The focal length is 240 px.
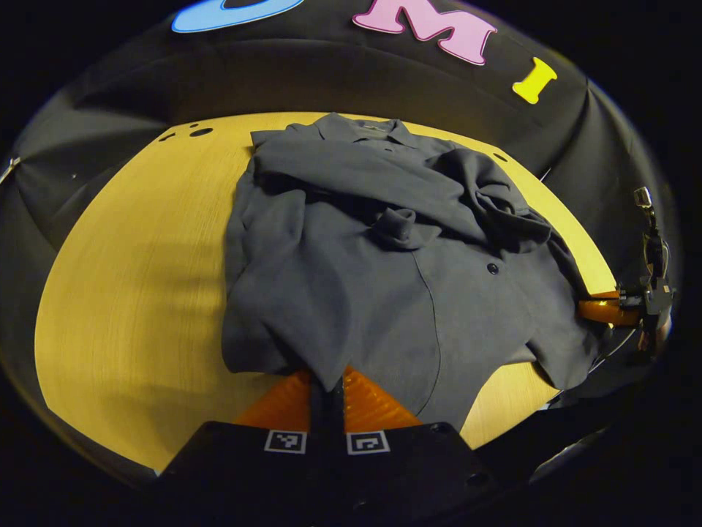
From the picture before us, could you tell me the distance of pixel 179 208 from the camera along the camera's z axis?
0.22 metres

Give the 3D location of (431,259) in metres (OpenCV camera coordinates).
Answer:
(0.074, -0.005, 0.208)

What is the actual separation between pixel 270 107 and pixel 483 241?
57.8 centimetres

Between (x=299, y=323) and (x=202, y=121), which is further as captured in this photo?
(x=202, y=121)

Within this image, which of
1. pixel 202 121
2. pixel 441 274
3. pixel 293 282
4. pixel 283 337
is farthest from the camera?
pixel 202 121

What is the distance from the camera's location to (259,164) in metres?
0.22

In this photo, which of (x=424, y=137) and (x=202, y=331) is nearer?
(x=202, y=331)

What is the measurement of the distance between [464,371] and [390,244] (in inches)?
5.35

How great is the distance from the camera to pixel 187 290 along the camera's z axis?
0.525 ft

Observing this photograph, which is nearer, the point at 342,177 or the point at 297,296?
the point at 297,296

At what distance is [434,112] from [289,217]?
0.62m

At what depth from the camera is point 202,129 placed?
0.37 meters

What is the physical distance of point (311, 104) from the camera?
46.0 cm

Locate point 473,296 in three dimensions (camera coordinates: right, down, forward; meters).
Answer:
(0.113, 0.033, 0.192)

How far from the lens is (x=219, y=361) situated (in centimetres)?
13.1

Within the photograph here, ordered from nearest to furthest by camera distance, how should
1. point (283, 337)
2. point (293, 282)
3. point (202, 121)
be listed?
point (283, 337) < point (293, 282) < point (202, 121)

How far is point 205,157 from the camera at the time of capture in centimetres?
29.7

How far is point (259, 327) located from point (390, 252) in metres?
0.13

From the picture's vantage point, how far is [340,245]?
0.620 feet

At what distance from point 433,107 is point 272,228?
0.63 metres

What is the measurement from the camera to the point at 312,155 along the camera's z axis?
0.739 feet

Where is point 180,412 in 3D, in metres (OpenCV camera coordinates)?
(-0.117, 0.119, 0.098)

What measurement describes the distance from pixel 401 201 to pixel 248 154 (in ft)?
0.86
